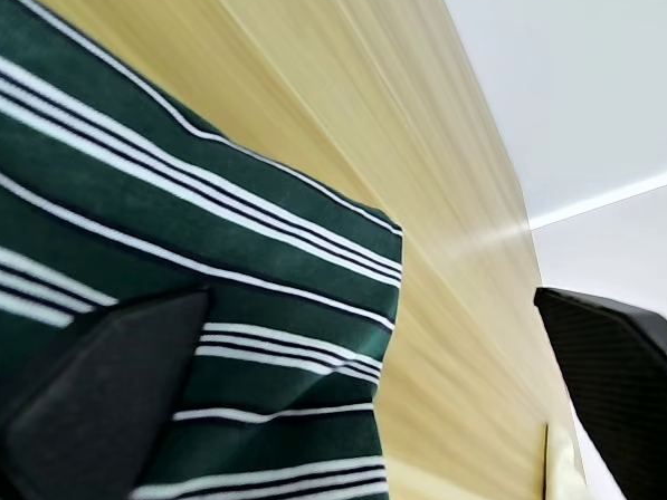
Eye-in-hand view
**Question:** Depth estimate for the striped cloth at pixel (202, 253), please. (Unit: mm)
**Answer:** 77 mm.

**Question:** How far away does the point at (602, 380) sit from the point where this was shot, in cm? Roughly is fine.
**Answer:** 6 cm.

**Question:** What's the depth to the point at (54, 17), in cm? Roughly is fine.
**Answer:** 8 cm.

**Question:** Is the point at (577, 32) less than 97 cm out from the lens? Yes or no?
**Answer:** Yes.

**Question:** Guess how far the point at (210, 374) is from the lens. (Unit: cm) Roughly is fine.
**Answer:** 7 cm.

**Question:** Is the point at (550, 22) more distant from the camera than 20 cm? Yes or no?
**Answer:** Yes.

